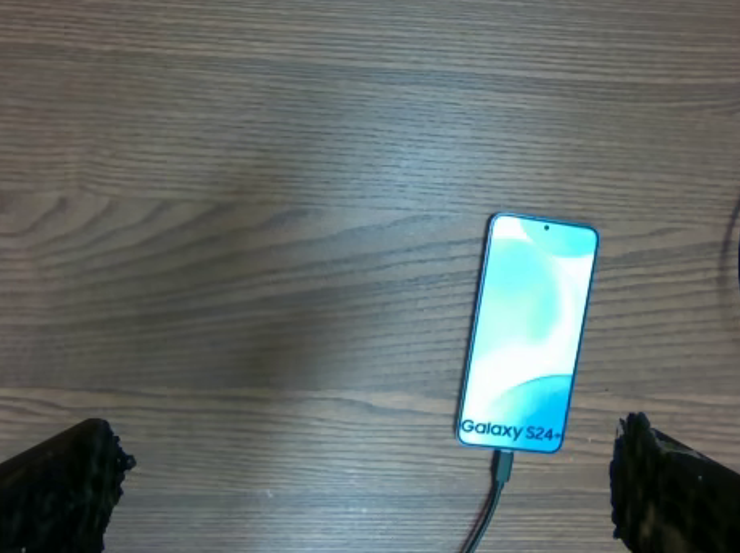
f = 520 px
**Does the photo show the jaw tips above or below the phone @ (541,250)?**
Below.

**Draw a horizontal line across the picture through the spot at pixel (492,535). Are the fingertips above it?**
Yes.

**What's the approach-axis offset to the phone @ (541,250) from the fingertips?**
9.5 inches.

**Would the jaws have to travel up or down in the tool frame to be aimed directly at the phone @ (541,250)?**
Down.

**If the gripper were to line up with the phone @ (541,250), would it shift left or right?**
Right.

